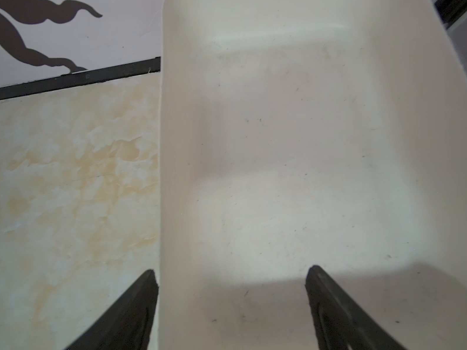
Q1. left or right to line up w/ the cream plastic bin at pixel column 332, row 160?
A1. right

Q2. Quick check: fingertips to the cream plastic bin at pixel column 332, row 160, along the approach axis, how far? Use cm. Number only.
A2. 14.3

